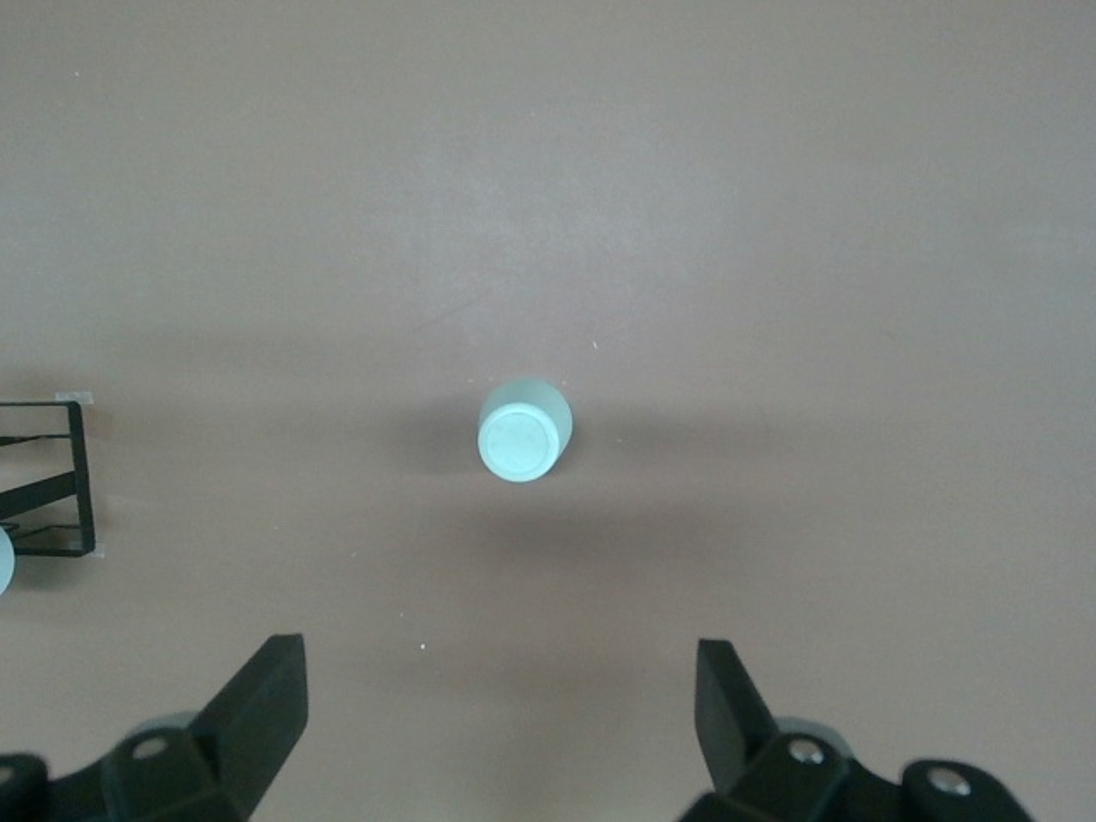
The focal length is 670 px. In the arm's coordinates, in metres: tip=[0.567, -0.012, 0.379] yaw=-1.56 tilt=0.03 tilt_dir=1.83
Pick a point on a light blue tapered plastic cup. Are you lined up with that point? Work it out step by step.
Light blue tapered plastic cup: pixel (526, 423)
Spot straight below the gripper: (544, 446)
Error right in the image ≈ -0.012 m
Error up in the image ≈ 0.016 m
Image right, in the arm's axes = (cos(yaw), sin(yaw)) = (cos(-1.56), sin(-1.56)) = (0.011, -1.000)
Image up, in the arm's axes = (-sin(yaw), cos(yaw)) = (1.000, 0.011)
Move = error right × image right + error up × image up = -0.012 × (0.011, -1.000) + 0.016 × (1.000, 0.011) = (0.016, 0.012) m
Target = tip + move = (0.567, -0.012) + (0.016, 0.012) = (0.583, 0.000) m
Length of the move = √(0.016² + 0.012²) = 0.02000 m
Lined up (within 0.02 m)? 0.02000 ≥ 0.02, so no
